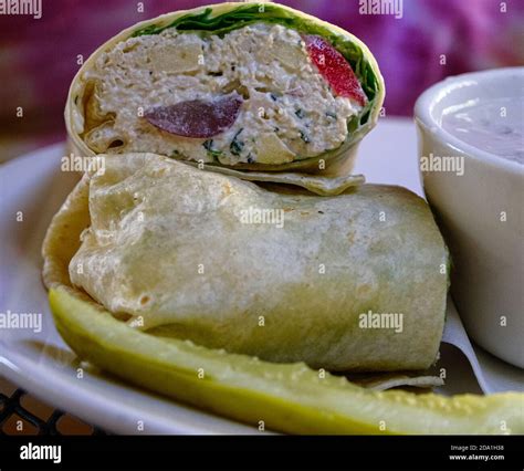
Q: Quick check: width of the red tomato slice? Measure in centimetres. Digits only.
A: 0.9
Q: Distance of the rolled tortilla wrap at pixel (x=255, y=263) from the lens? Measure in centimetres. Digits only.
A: 32.5
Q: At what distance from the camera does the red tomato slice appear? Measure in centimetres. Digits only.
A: 37.0
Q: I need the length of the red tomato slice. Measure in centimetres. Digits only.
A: 2.8
